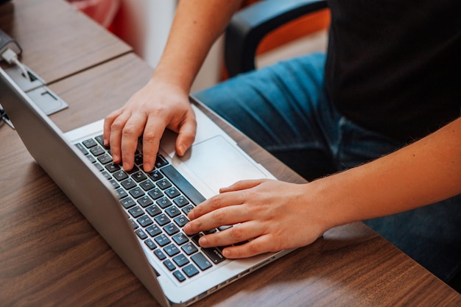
### So how far away from us is the black keyboard key @ column 183, row 185 in this picture (millimetres)?
About 1088 millimeters

### Please tell me the depth of the laptop keyboard @ column 157, row 209 as seen from the camera. Report lengths in millimetres.
About 1051 millimeters

